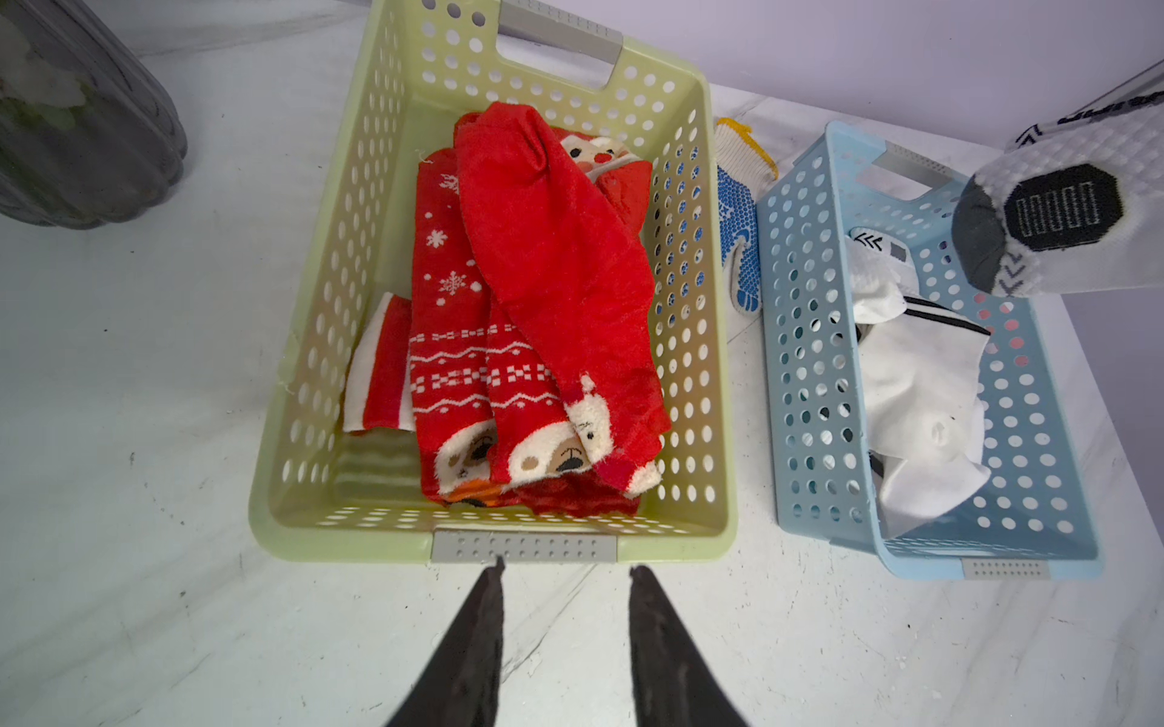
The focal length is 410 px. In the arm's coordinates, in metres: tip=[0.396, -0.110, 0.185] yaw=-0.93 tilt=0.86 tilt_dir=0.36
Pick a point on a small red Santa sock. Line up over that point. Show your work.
Small red Santa sock: pixel (450, 296)
Where the gripper would land: (514, 557)
Error right in the picture ≈ -0.036 m
Error up in the picture ≈ 0.126 m
Picture right, in the arm's axes = (cos(yaw), sin(yaw)) = (cos(-0.93), sin(-0.93)) = (0.598, -0.802)
Picture up, in the arm's axes = (-sin(yaw), cos(yaw)) = (0.802, 0.598)
Move = error right * picture right + error up * picture up = -0.036 * (0.598, -0.802) + 0.126 * (0.802, 0.598) = (0.080, 0.104) m
Goal = tip + move = (0.396, -0.110) + (0.080, 0.104) = (0.476, -0.006) m
Distance to move = sqrt(0.080^2 + 0.104^2) = 0.131 m
Lined up to begin with (within 0.02 m)? 0.131 >= 0.02, so no
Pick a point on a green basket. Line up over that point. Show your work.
Green basket: pixel (442, 43)
Where the gripper would land: (514, 557)
Error right in the picture ≈ -0.056 m
Error up in the picture ≈ 0.283 m
Picture right, in the arm's axes = (cos(yaw), sin(yaw)) = (cos(-0.93), sin(-0.93)) = (0.598, -0.802)
Picture up, in the arm's axes = (-sin(yaw), cos(yaw)) = (0.802, 0.598)
Move = error right * picture right + error up * picture up = -0.056 * (0.598, -0.802) + 0.283 * (0.802, 0.598) = (0.193, 0.214) m
Goal = tip + move = (0.396, -0.110) + (0.193, 0.214) = (0.589, 0.104) m
Distance to move = sqrt(0.193^2 + 0.214^2) = 0.288 m
Lined up to begin with (within 0.02 m)? 0.288 >= 0.02, so no
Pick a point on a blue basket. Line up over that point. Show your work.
Blue basket: pixel (1020, 531)
Where the gripper would land: (514, 557)
Error right in the picture ≈ 0.403 m
Error up in the picture ≈ 0.001 m
Picture right, in the arm's axes = (cos(yaw), sin(yaw)) = (cos(-0.93), sin(-0.93)) = (0.598, -0.802)
Picture up, in the arm's axes = (-sin(yaw), cos(yaw)) = (0.802, 0.598)
Move = error right * picture right + error up * picture up = 0.403 * (0.598, -0.802) + 0.001 * (0.802, 0.598) = (0.242, -0.323) m
Goal = tip + move = (0.396, -0.110) + (0.242, -0.323) = (0.638, -0.433) m
Distance to move = sqrt(0.242^2 + (-0.323)^2) = 0.404 m
Lined up to begin with (within 0.02 m)? 0.404 >= 0.02, so no
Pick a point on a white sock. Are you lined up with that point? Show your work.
White sock: pixel (919, 352)
Where the gripper would land: (514, 557)
Error right in the picture ≈ 0.293 m
Error up in the picture ≈ 0.118 m
Picture right, in the arm's axes = (cos(yaw), sin(yaw)) = (cos(-0.93), sin(-0.93)) = (0.598, -0.802)
Picture up, in the arm's axes = (-sin(yaw), cos(yaw)) = (0.802, 0.598)
Move = error right * picture right + error up * picture up = 0.293 * (0.598, -0.802) + 0.118 * (0.802, 0.598) = (0.270, -0.164) m
Goal = tip + move = (0.396, -0.110) + (0.270, -0.164) = (0.666, -0.274) m
Distance to move = sqrt(0.270^2 + (-0.164)^2) = 0.316 m
Lined up (within 0.02 m)? 0.316 >= 0.02, so no
